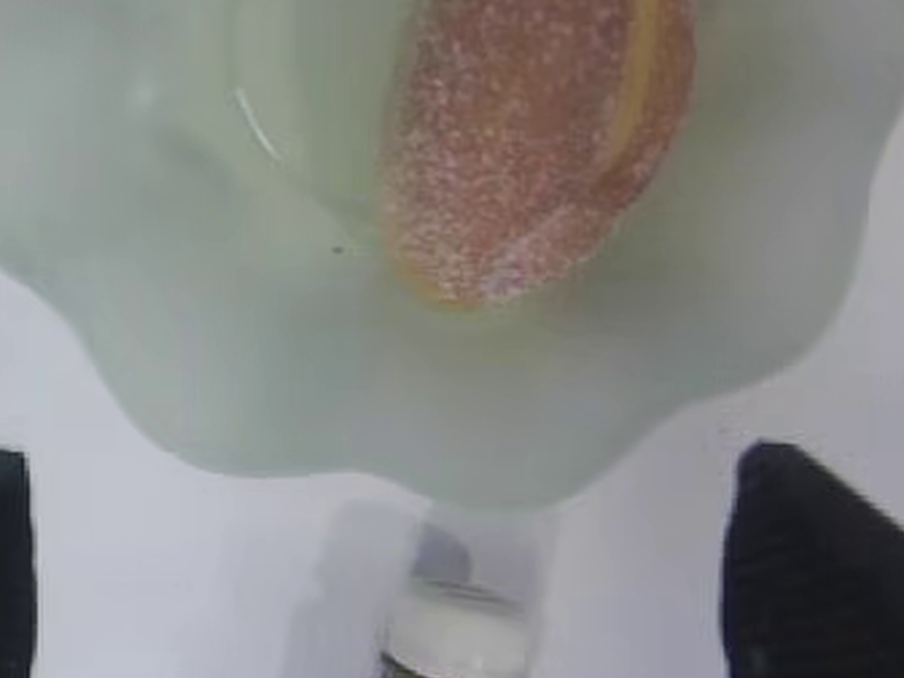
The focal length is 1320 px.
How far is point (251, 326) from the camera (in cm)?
31.6
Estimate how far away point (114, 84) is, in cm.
32.0
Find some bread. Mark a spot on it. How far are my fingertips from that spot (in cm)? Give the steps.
Where the fingertips would meet: pixel (380, 539), depth: about 12.0 cm
Bread: pixel (547, 73), depth: about 27.9 cm
Forward = object depth - fingertip depth = 27.9 - 12.0 = 15.9 cm
Right of the fingertips: about 3.8 cm
Down from the fingertips: about -5.7 cm
Distance = sqrt(forward^2 + right^2 + down^2) = sqrt(15.9^2 + 3.8^2 + (-5.7)^2) = 17.3 cm
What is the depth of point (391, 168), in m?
0.29
